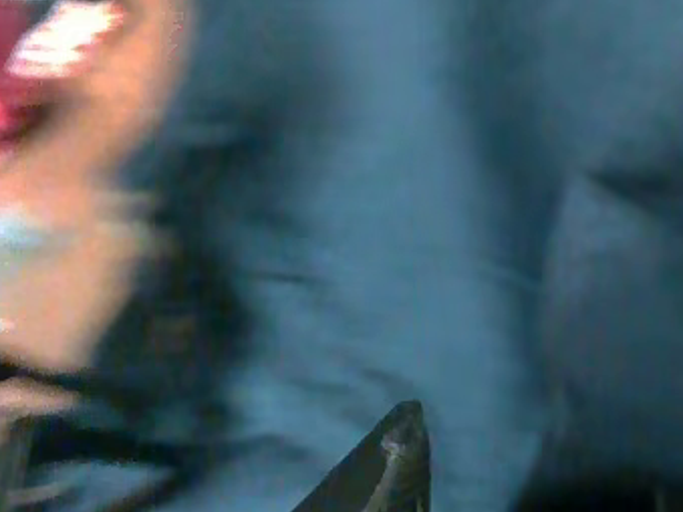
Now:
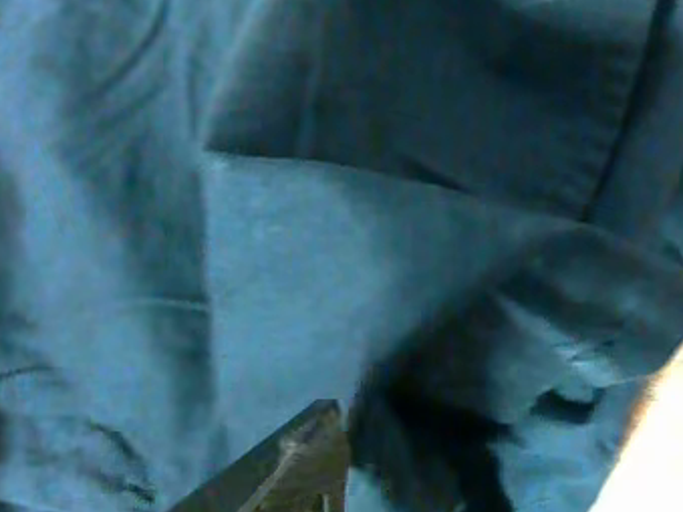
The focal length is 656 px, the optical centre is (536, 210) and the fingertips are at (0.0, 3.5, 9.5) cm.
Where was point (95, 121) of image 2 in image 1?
[481, 48]
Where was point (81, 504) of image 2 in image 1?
[327, 441]
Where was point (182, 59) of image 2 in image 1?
[589, 32]
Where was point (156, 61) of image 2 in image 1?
[561, 13]
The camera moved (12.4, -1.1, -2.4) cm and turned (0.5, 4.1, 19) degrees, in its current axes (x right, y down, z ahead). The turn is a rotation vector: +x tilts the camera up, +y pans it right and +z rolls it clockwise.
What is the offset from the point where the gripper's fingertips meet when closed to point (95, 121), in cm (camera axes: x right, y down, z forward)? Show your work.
Same point in image 1: (481, 48)
Lens distortion: small
Without the rotation = (481, 48) rotated by (-0.5, -4.1, -19) degrees = (385, 87)
Shift in x = 385 - 95 = 290 px
Pixels from centre = 385 - 536 = -151 px
Depth = (focal length × move right - pixels from centre × move ahead) / shift = (656 × 12.4 - (-151) × (-2.4)) / 290 = (8134.4 - 362.4) / 290 = 7772 / 290 = 26.8 cm
Right of the camera ≈ -18.2 cm
Down from the camera ≈ -3.7 cm
From the fingertips = (right, down, depth) - fingertips = (-18.2, -3.7, 26.8) - (0.0, 3.5, 9.5) = (-18.2, -7.2, 17.3) cm
Between the fingers? no
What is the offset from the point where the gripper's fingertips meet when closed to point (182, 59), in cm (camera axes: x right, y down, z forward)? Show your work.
Same point in image 1: (589, 32)
Lens distortion: small
Without the rotation = (589, 32) rotated by (-0.5, -4.1, -19) degrees = (483, 38)
Shift in x = 483 - 182 = 301 px
Pixels from centre = 483 - 536 = -53 px
Depth = (focal length × move right - pixels from centre × move ahead) / shift = (656 × 12.4 - (-53) × (-2.4)) / 301 = (8134.4 - 127.2) / 301 = 8007.2 / 301 = 26.6 cm
Right of the camera ≈ -14.5 cm
Down from the camera ≈ -6.2 cm
From the fingertips = (right, down, depth) - fingertips = (-14.5, -6.2, 26.6) - (0.0, 3.5, 9.5) = (-14.5, -9.7, 17.1) cm
Between the fingers? no
